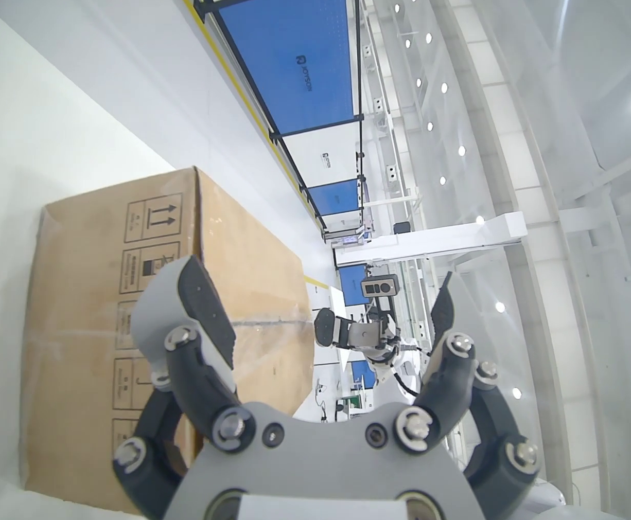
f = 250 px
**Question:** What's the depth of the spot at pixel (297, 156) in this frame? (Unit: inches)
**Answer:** 130.6 in

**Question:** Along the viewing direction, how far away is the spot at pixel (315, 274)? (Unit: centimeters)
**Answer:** 428.7 cm

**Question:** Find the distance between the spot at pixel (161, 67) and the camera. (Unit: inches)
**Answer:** 50.0 in

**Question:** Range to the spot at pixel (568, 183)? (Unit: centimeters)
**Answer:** 378.1 cm

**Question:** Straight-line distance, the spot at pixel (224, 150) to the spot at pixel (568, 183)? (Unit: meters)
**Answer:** 5.406 m

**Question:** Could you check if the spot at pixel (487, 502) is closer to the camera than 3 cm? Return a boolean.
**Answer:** False

